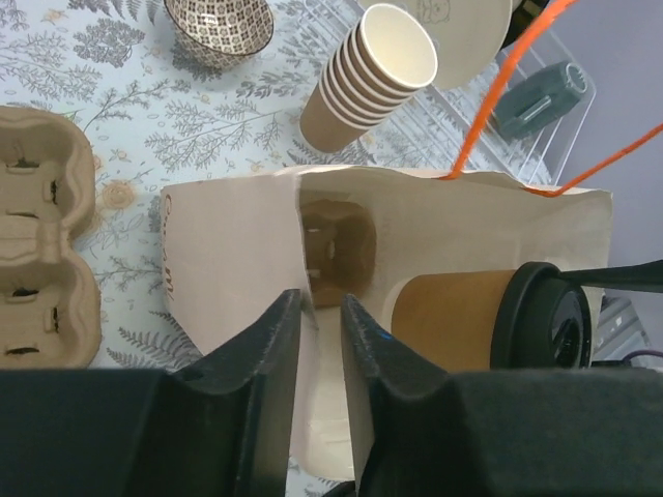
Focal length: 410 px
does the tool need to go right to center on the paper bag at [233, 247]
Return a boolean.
false
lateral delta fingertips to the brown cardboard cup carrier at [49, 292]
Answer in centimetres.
21.7 centimetres left
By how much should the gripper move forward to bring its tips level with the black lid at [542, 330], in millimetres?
around 11 millimetres
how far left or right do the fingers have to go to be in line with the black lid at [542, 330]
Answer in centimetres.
10.3 centimetres right
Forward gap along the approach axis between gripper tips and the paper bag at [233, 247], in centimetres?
around 4.7 centimetres
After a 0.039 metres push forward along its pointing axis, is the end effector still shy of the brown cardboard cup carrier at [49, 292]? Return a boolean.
true
